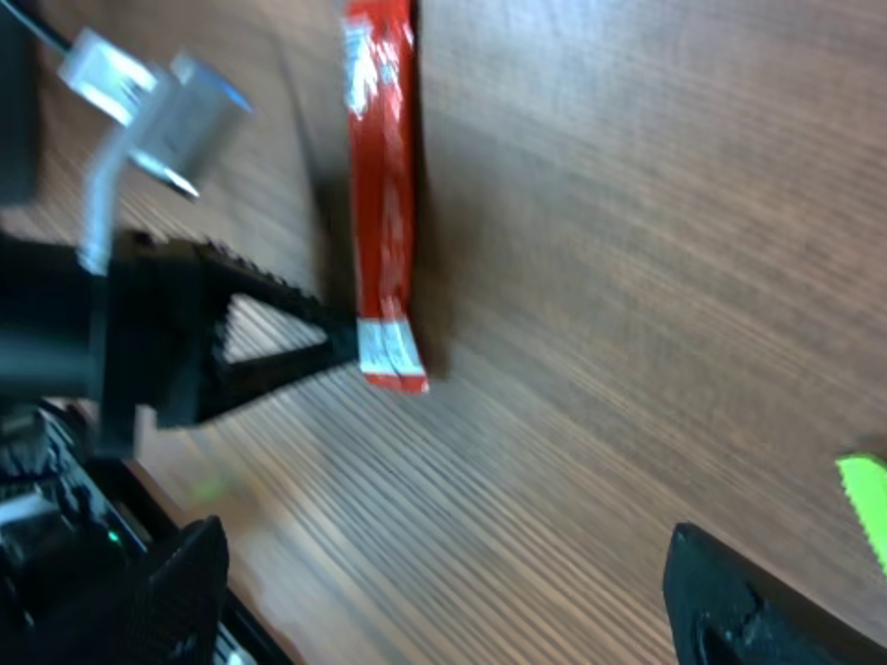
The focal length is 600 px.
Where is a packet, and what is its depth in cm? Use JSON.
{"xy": [379, 34], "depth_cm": 22.1}
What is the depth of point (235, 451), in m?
0.363
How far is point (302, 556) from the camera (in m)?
0.346
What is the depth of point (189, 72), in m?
0.197
